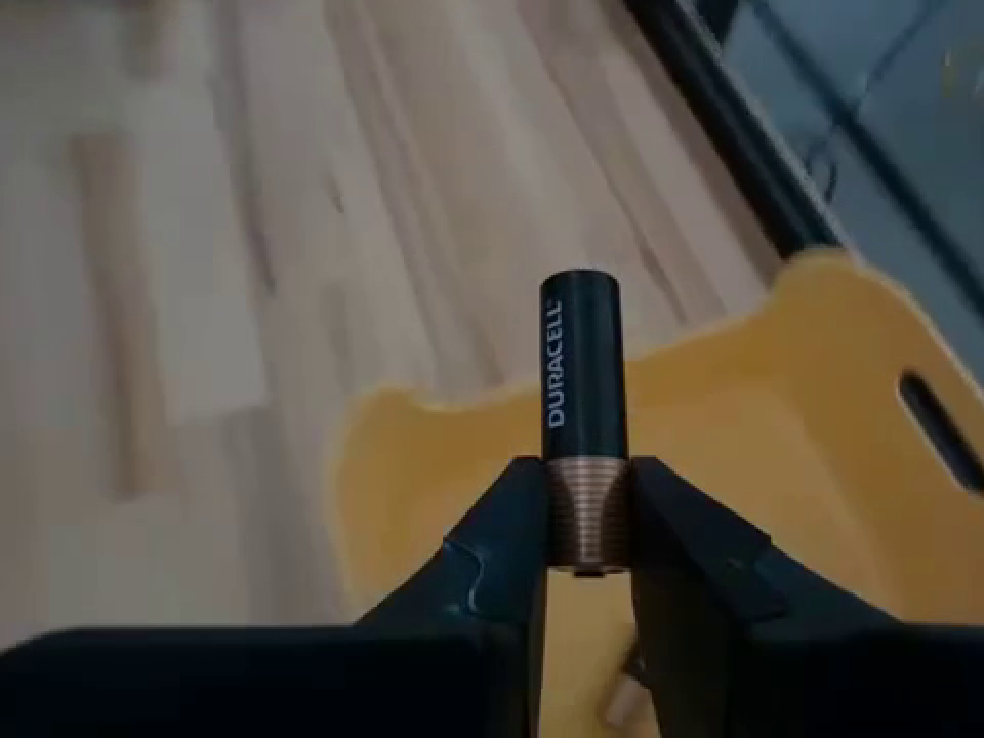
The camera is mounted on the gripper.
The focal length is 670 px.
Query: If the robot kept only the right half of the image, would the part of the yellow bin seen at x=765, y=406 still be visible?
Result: Yes
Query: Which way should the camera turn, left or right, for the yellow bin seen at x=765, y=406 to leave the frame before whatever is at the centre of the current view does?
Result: Left
